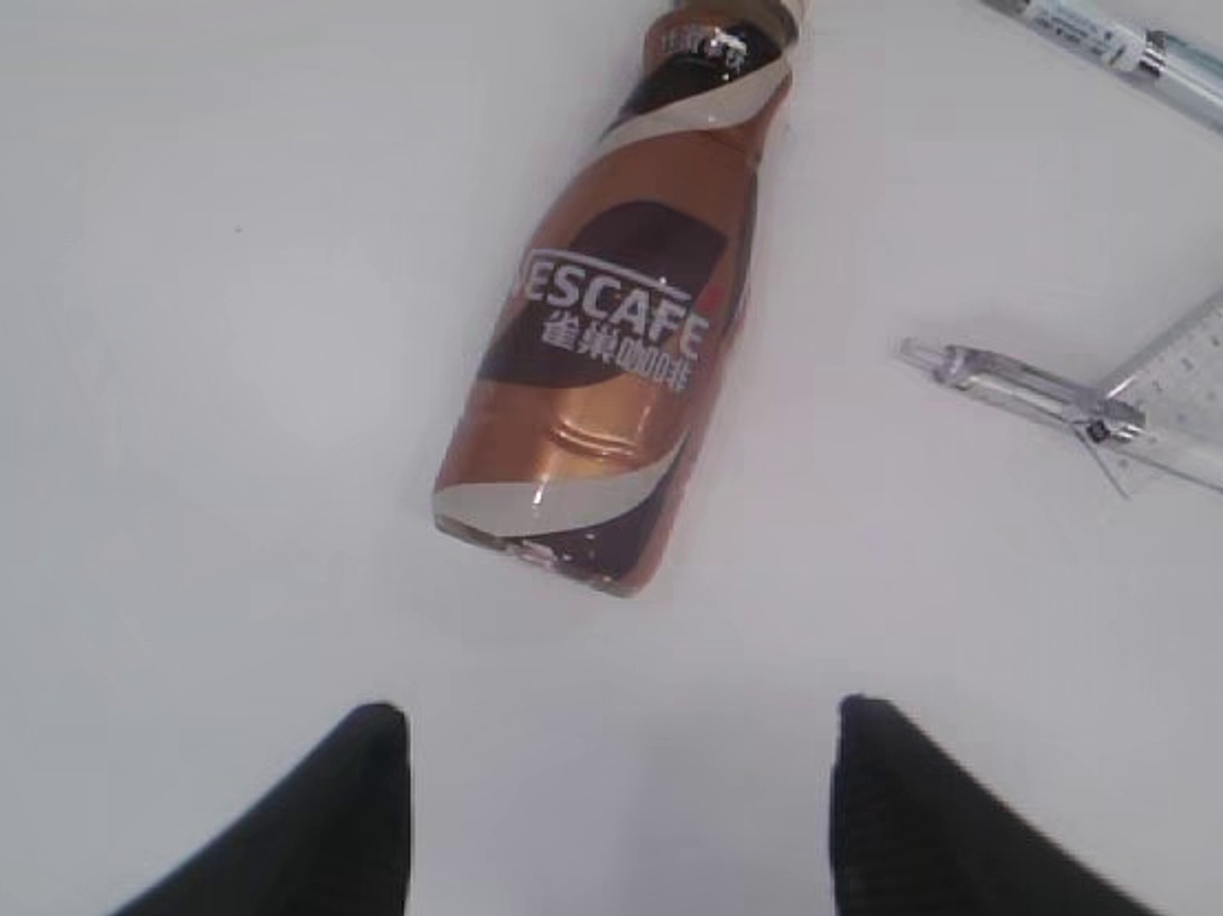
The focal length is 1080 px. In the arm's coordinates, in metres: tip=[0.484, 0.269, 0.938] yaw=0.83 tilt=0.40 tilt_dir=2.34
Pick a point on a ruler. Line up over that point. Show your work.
Ruler: at (1204, 376)
Going straight down, the gripper lands at: (597, 629)
Offset right in the picture: about 0.160 m
Offset up in the picture: about 0.070 m
Picture right, in the arm's axes = (cos(yaw), sin(yaw)) = (cos(0.83), sin(0.83)) = (0.675, 0.738)
Picture up, in the arm's axes = (-sin(yaw), cos(yaw)) = (-0.738, 0.675)
Move = offset right * picture right + offset up * picture up = 0.160 * (0.675, 0.738) + 0.070 * (-0.738, 0.675) = (0.056, 0.165) m
Goal = tip + move = (0.484, 0.269) + (0.056, 0.165) = (0.540, 0.434) m
Distance to move = sqrt(0.056^2 + 0.165^2) = 0.174 m
Lined up before the move (within 0.02 m)? 0.174 >= 0.02, so no
